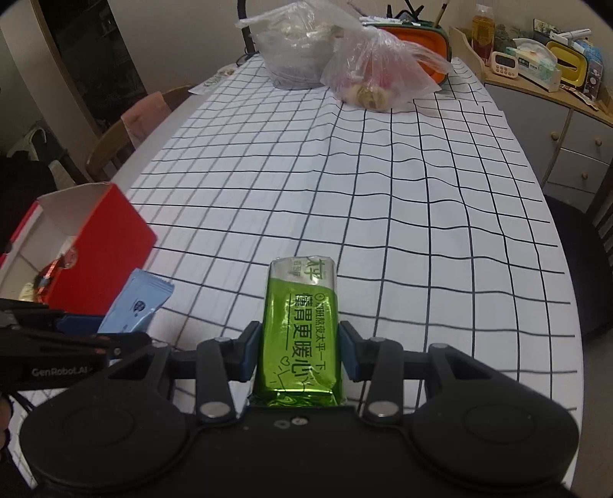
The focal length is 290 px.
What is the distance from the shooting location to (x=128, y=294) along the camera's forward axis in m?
0.207

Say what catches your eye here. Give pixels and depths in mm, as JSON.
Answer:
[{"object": "green packet", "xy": [300, 329], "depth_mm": 131}]

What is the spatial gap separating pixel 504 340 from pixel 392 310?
0.117 metres

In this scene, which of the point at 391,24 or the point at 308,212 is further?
the point at 391,24

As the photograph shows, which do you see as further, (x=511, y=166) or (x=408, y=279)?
(x=511, y=166)

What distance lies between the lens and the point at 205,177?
1.385 feet

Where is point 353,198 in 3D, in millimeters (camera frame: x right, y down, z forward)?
(63, -76, 337)

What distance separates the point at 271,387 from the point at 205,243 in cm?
26.5

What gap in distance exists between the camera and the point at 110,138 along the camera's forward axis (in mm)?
658

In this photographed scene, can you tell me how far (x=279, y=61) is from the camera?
523 mm

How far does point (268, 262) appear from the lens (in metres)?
0.307

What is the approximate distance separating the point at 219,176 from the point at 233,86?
0.400 metres

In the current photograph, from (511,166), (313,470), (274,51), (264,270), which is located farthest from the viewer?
(274,51)

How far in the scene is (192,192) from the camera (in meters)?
0.407

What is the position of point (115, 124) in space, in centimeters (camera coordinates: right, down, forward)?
(-57.0, -41.8, 66.3)

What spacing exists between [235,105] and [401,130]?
1.261 feet

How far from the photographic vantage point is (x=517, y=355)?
19.6 centimetres

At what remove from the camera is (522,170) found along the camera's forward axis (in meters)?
0.319
